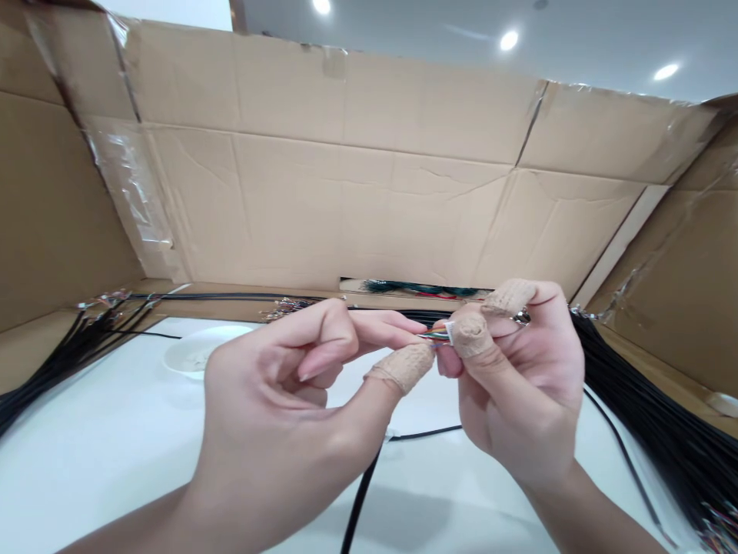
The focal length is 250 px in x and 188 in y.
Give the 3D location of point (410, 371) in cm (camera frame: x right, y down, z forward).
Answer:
(1.7, 5.1, 10.1)

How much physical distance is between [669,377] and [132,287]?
1.195 meters

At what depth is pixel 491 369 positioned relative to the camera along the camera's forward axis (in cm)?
10.2

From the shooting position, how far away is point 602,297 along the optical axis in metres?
0.622

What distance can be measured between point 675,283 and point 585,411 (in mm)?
445

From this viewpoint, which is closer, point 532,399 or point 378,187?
point 532,399

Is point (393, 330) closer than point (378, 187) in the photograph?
Yes

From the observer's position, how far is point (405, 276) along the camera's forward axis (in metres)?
0.648

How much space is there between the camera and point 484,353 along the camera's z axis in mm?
106

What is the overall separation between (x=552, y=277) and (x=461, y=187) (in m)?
0.412

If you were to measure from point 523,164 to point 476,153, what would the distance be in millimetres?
108

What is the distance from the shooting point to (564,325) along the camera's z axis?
0.107 meters

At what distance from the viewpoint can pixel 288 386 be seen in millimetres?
112

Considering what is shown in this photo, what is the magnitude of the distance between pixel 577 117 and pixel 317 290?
29.41 inches

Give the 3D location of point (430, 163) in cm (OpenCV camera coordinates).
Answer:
(12.7, -30.9, 49.1)

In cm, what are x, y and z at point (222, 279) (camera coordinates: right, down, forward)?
(-37.7, 0.8, 69.9)

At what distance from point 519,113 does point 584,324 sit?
0.598 m

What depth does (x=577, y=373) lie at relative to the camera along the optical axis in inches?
3.88

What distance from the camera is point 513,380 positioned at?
96mm

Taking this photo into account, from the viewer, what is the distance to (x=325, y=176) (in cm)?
52.5
